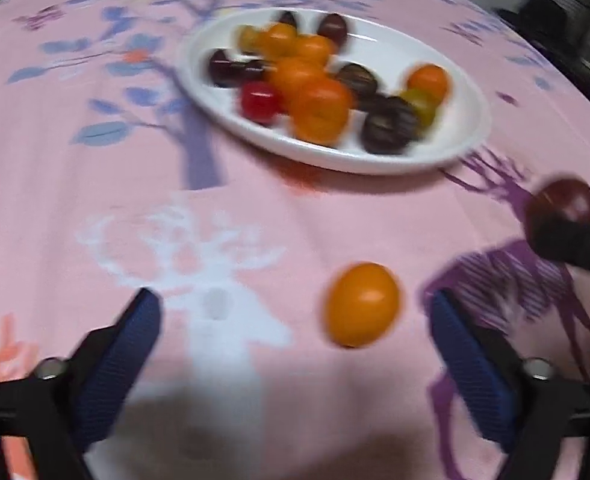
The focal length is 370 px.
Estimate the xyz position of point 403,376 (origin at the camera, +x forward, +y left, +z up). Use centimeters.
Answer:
(16.0, -5.0, -6.5)

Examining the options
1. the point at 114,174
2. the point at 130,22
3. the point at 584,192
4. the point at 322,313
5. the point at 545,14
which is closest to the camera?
the point at 584,192

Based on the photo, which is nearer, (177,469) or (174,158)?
(177,469)

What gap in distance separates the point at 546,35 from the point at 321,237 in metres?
1.241

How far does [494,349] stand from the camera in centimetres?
8.0

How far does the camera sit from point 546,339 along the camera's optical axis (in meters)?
0.179

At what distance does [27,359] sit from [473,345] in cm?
17.3

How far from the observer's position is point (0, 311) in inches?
5.41

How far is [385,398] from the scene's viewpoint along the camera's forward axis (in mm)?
154

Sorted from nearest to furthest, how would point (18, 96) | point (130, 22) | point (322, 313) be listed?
point (322, 313), point (18, 96), point (130, 22)

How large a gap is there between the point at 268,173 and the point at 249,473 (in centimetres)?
16.3

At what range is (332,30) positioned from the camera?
31.0 cm

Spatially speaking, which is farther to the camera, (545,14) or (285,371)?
(545,14)

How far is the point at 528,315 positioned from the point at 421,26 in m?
0.432

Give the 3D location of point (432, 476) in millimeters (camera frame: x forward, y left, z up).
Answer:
(132, -60, -107)

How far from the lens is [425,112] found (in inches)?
9.31

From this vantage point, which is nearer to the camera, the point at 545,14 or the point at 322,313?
the point at 322,313

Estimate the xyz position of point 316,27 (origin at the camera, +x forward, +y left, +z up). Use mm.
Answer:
(317, -21, 205)

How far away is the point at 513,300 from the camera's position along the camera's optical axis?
192 mm

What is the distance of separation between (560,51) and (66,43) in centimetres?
125.5

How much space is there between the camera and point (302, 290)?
17.9 cm

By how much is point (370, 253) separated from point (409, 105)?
10.4cm

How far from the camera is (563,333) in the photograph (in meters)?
0.182
